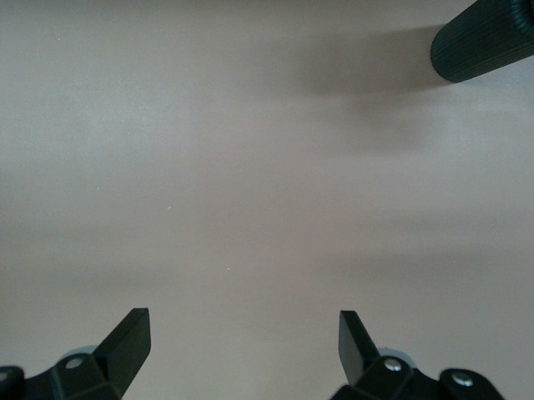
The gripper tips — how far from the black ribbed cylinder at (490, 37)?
around 432 mm
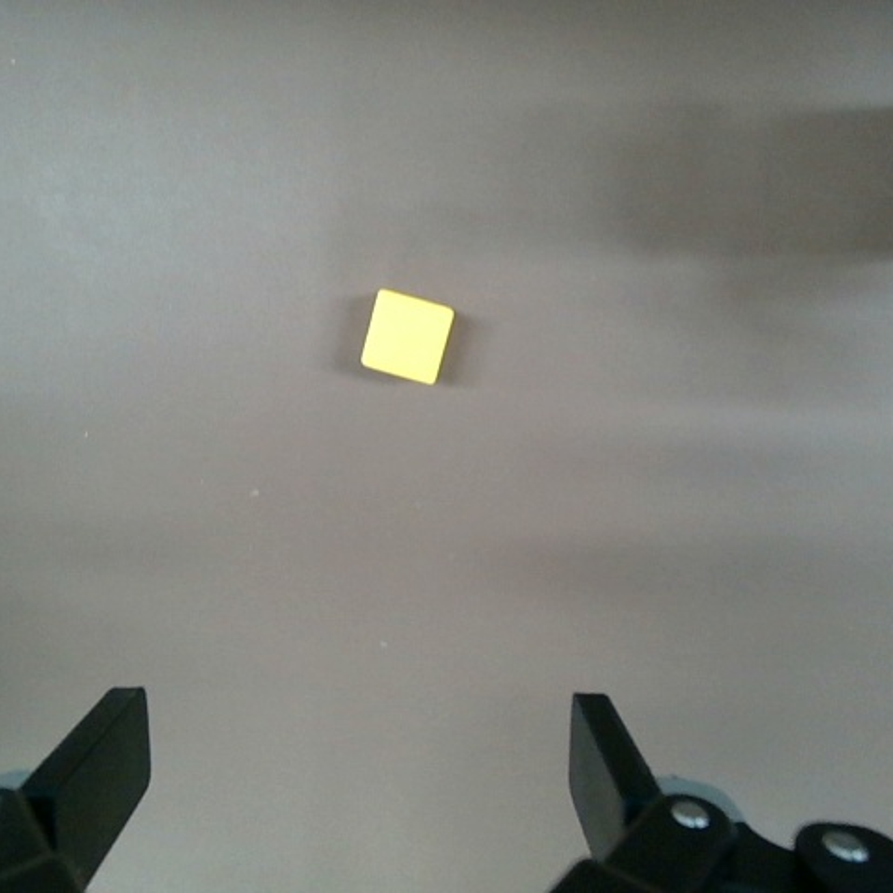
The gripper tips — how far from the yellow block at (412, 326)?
around 326 mm
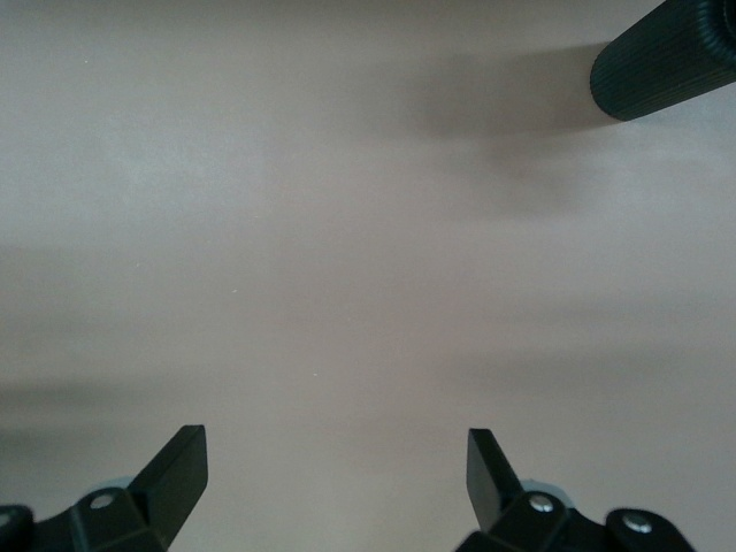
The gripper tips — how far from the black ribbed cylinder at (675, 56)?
around 430 mm
